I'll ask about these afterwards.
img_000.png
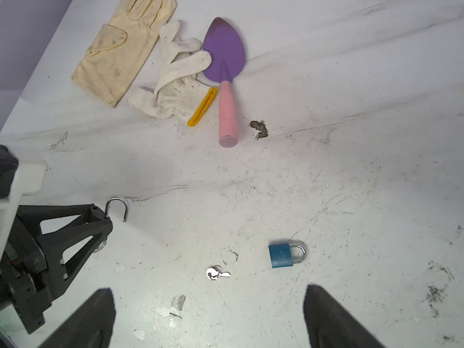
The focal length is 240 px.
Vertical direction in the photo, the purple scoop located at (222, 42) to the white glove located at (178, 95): down.
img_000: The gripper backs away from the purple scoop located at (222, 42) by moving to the left.
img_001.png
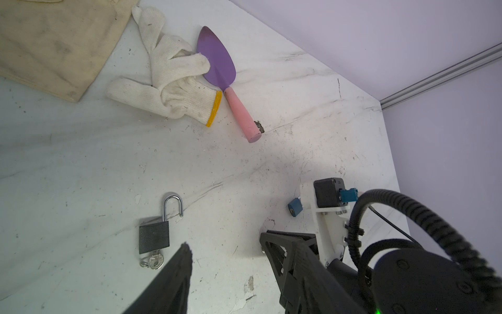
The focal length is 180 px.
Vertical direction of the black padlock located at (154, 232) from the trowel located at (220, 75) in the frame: down
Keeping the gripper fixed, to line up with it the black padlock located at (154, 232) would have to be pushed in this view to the right.
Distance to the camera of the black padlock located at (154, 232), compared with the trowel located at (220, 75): closer.
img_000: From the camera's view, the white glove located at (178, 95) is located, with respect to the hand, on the left.
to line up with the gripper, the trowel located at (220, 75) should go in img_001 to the right.
